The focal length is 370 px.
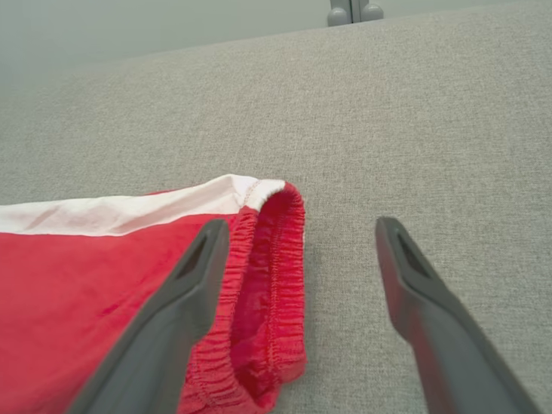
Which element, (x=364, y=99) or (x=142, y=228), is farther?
(x=364, y=99)

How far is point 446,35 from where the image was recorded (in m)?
0.333

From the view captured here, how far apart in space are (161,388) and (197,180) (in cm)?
22.2

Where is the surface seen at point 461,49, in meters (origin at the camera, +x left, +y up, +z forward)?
(-0.160, 0.135, 0.309)

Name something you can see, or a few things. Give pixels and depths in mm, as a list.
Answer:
- garment [32, 306]: 233 mm

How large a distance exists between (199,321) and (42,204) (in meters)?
0.247

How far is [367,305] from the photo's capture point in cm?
19.6

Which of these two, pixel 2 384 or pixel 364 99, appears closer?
pixel 2 384

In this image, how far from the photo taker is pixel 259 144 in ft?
0.945

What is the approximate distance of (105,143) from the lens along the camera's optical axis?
0.343 meters

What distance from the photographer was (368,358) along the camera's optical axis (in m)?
0.182

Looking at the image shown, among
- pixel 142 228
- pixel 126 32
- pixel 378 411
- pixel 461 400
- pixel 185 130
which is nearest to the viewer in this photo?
pixel 461 400

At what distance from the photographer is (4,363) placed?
215mm

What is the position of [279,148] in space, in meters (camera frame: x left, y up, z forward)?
(-0.003, 0.044, 0.281)

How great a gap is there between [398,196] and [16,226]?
0.275 metres

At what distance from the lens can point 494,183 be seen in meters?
0.219

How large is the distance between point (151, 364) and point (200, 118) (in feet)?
0.937

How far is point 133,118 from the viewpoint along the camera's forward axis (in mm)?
359
